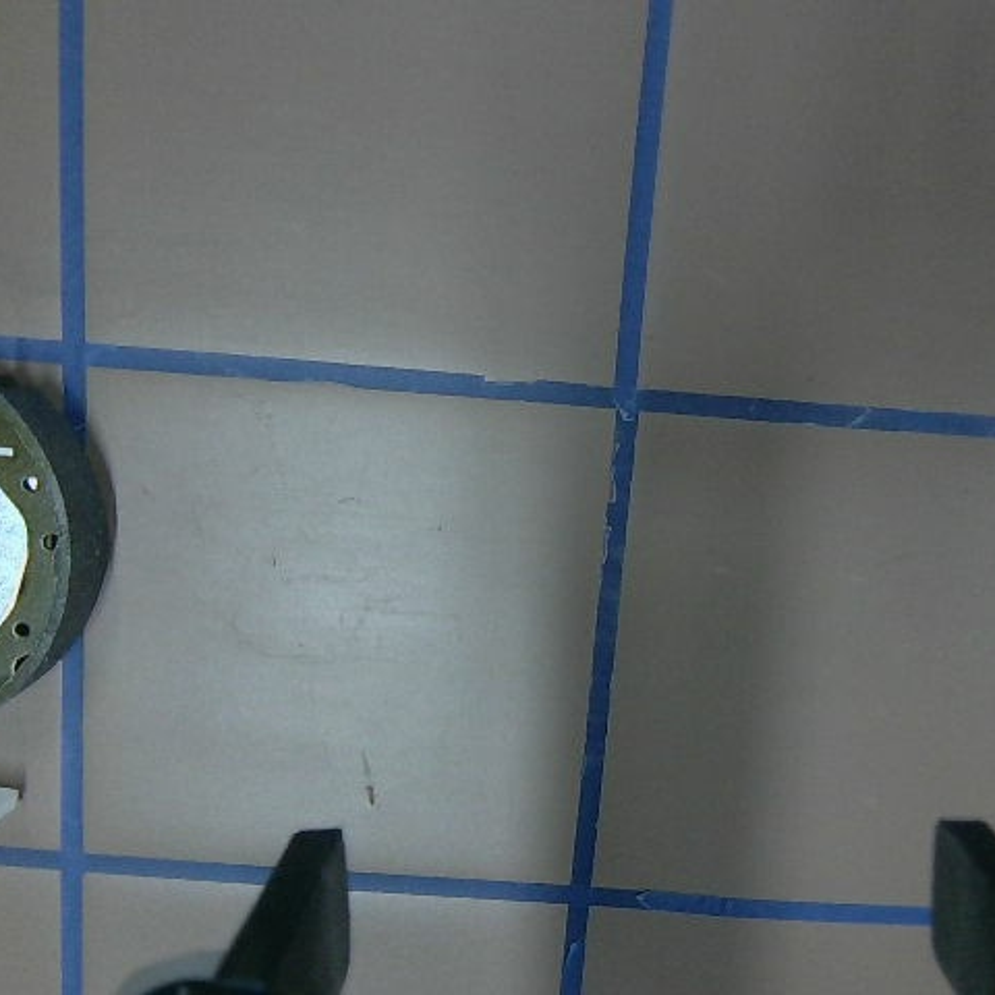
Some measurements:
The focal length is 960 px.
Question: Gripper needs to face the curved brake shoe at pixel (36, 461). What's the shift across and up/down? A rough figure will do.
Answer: The sideways and vertical offset from the gripper's axis to the curved brake shoe at pixel (36, 461) is 9 inches to the left and 2 inches up.

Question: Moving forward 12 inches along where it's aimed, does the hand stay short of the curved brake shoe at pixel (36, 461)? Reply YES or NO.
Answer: NO

